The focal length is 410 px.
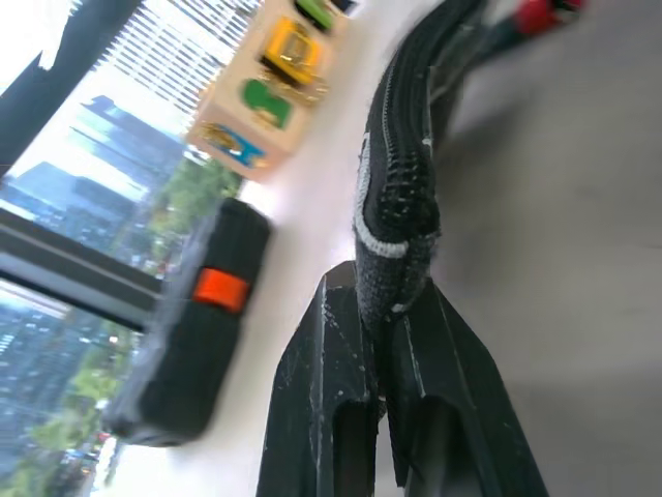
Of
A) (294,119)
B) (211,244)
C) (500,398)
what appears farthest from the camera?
(294,119)

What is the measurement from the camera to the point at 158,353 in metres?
0.284

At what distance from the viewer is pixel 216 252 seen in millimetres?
337

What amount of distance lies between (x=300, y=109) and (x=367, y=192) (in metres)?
0.479

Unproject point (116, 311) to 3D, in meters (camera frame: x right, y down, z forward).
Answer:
(-0.343, 0.096, 0.649)

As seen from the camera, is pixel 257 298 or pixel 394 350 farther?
pixel 257 298

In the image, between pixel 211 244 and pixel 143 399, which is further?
pixel 211 244

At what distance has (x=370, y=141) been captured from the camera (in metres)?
0.066

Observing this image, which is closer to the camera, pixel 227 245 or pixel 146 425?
pixel 146 425

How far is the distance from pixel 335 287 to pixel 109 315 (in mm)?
702

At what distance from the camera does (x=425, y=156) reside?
6.1 centimetres

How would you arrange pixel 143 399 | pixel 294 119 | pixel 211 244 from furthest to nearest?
pixel 294 119, pixel 211 244, pixel 143 399

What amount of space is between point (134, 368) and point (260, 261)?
130mm

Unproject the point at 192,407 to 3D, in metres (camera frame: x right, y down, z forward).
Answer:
(-0.095, 0.107, 0.279)

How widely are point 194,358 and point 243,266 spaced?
0.088 m

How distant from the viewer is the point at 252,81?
1.568 feet

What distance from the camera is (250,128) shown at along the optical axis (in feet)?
1.519

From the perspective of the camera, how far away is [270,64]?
1.635 feet

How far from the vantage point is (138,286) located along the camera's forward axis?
0.628 m

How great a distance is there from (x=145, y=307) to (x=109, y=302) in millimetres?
55

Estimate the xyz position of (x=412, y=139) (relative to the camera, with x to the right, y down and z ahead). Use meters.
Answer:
(0.012, -0.017, 0.062)

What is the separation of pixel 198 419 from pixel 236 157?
32.4 centimetres

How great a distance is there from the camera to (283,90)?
49.5 cm
